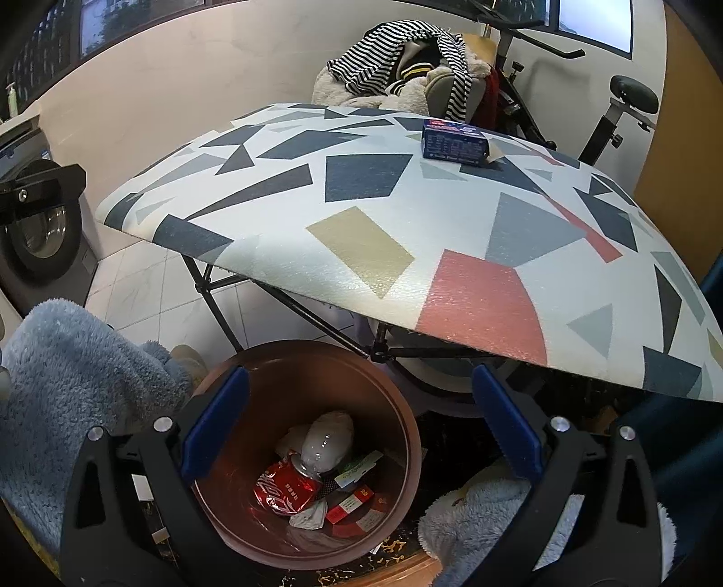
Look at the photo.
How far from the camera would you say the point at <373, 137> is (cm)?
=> 39.1 cm
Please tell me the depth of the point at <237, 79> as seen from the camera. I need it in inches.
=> 32.0 in
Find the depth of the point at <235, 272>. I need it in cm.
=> 19.2 cm
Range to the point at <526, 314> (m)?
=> 0.153 m
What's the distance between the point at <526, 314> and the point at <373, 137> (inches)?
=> 14.1 in
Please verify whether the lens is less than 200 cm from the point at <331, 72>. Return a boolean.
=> true
